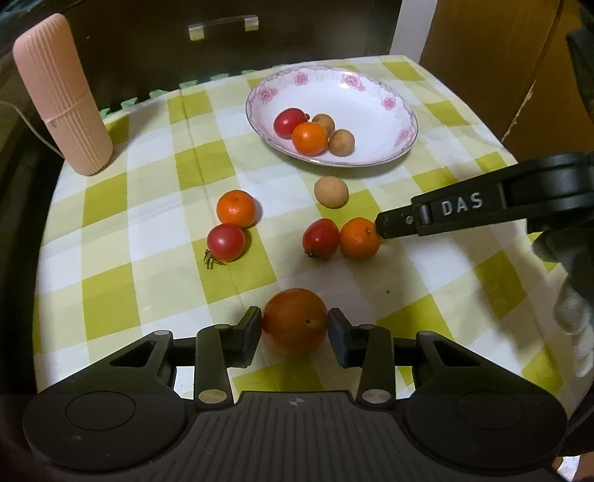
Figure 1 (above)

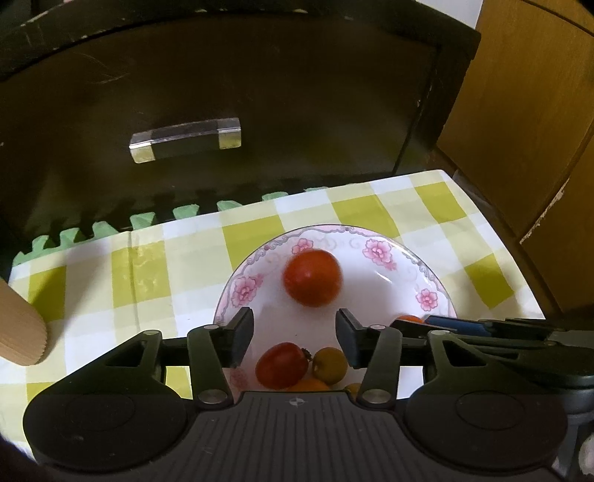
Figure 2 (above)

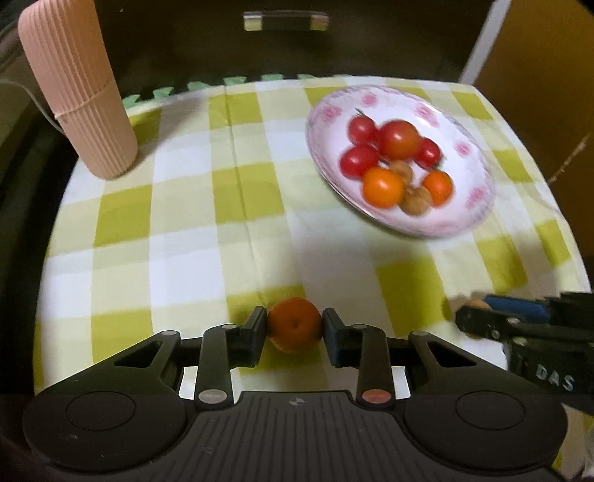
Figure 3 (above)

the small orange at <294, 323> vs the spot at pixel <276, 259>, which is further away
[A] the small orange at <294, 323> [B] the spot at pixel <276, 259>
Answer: [B] the spot at pixel <276, 259>
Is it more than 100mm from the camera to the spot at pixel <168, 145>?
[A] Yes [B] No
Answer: [A] Yes
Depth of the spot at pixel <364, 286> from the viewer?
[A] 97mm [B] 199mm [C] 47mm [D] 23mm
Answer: [B] 199mm
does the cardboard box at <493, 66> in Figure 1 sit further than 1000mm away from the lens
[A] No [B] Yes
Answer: [A] No
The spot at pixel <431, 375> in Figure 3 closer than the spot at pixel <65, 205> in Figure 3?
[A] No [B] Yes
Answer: [B] Yes
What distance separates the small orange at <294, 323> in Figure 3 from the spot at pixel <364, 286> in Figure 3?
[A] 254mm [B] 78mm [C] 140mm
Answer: [B] 78mm
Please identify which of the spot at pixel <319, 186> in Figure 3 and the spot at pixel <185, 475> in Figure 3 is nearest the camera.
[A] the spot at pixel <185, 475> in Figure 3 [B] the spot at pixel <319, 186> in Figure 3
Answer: [A] the spot at pixel <185, 475> in Figure 3
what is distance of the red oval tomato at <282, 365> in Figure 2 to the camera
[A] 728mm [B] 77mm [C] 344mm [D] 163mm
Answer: [D] 163mm
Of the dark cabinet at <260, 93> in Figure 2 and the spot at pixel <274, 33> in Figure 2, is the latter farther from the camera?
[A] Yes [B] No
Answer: [B] No
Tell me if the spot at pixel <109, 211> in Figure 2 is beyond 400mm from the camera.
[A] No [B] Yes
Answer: [A] No
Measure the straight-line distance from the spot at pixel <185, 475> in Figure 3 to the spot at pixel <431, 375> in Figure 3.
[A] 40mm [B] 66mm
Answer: [B] 66mm
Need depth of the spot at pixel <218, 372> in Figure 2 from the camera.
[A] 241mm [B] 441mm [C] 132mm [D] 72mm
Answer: [D] 72mm
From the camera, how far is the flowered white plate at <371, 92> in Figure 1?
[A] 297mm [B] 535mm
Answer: [A] 297mm
